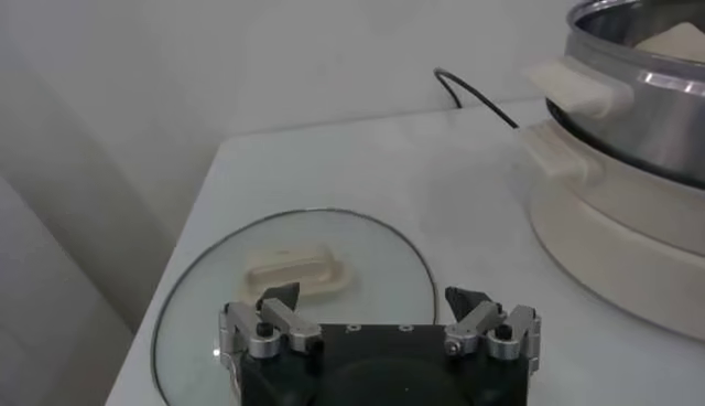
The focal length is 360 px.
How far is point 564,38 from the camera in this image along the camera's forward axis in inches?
24.58

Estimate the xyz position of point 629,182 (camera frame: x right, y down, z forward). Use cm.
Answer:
(20.0, -1.6, 26.0)

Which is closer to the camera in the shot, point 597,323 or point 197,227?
point 597,323

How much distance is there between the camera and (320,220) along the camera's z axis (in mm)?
445

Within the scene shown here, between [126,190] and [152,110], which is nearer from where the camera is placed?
[152,110]

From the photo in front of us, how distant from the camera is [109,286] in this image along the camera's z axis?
80.2cm

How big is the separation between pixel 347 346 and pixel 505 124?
553 mm

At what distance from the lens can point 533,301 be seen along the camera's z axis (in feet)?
1.09

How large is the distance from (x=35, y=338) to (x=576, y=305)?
685 mm

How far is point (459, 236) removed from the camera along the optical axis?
1.333 feet

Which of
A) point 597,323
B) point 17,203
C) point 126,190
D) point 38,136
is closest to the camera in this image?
point 597,323

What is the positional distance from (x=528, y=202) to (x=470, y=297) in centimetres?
28.6

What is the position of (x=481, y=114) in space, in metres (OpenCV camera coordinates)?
(0.224, -0.158, 0.635)

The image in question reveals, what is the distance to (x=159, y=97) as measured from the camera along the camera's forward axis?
587 mm

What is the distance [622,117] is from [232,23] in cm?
51.7

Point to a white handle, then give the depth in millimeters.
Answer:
(296, 274), 335 millimeters

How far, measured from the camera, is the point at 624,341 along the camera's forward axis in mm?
294

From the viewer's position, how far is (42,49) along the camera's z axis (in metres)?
0.52
